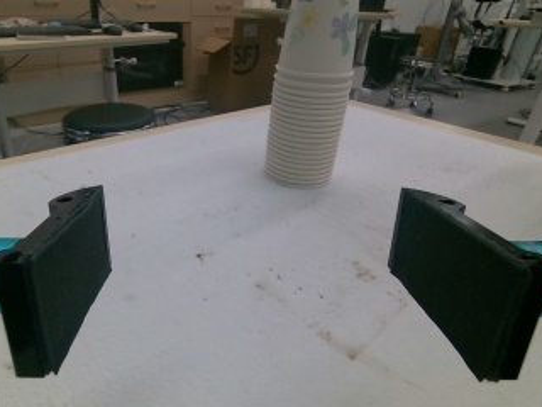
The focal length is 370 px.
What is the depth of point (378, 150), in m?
0.47
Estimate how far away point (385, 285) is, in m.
0.25
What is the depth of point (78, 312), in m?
0.08
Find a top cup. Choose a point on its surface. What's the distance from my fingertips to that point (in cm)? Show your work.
Where the fingertips would meet: at (248, 227), depth ~ 11.4 cm
Top cup: at (320, 33), depth ~ 30.6 cm
Ahead = object depth - fingertip depth = 30.6 - 11.4 = 19.2 cm
Right of the fingertips ~ 7.7 cm
Down from the fingertips ~ -14.9 cm
Straight-line distance = sqrt(ahead**2 + right**2 + down**2) = sqrt(19.2**2 + 7.7**2 + (-14.9)**2) = 25.5 cm
